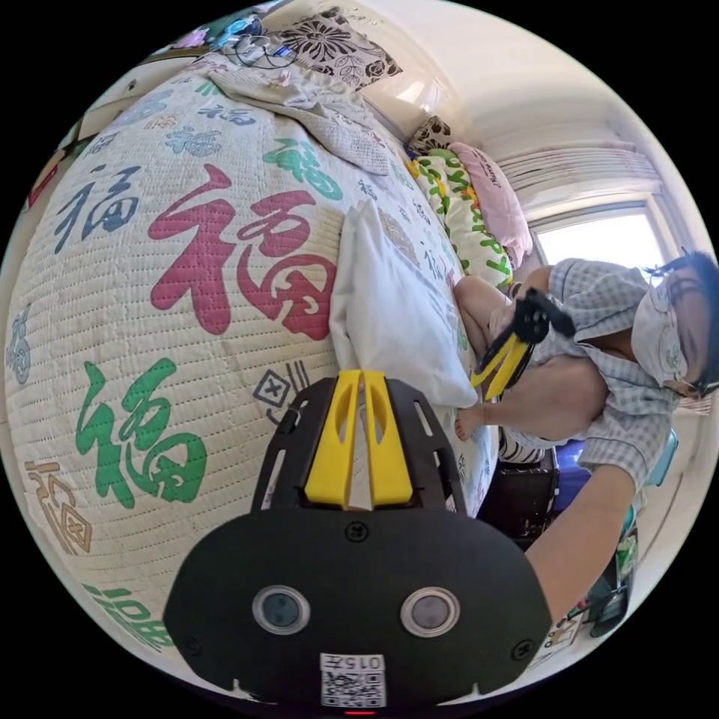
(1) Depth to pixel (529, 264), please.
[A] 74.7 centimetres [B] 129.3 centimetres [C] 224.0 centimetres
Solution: B
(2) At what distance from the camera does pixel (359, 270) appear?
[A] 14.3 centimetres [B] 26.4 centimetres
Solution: B
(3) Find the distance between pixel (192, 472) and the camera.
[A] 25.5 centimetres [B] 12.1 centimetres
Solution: B
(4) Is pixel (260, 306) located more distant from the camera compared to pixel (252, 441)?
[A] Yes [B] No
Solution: A
